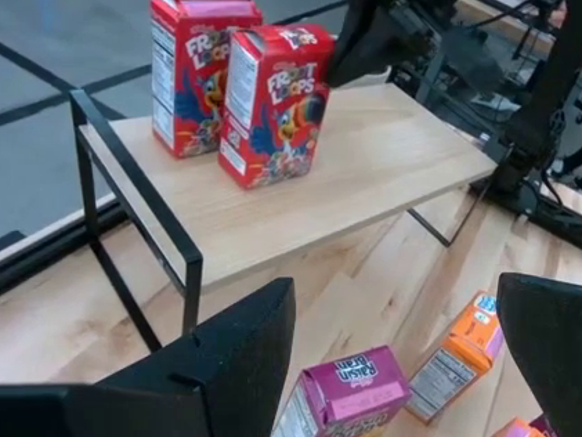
Depth-wise, which is further back, the point at [10, 98] or the shelf at [364, 173]?
The point at [10, 98].
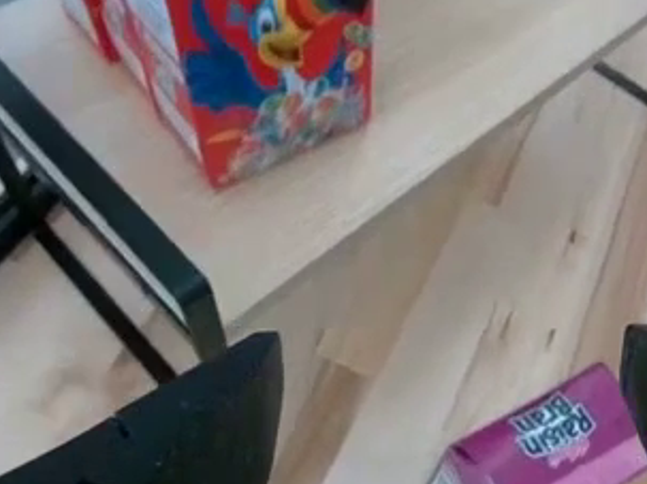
Depth-wise, which is further back, the point at [272, 252] or the point at [558, 118]?
The point at [558, 118].
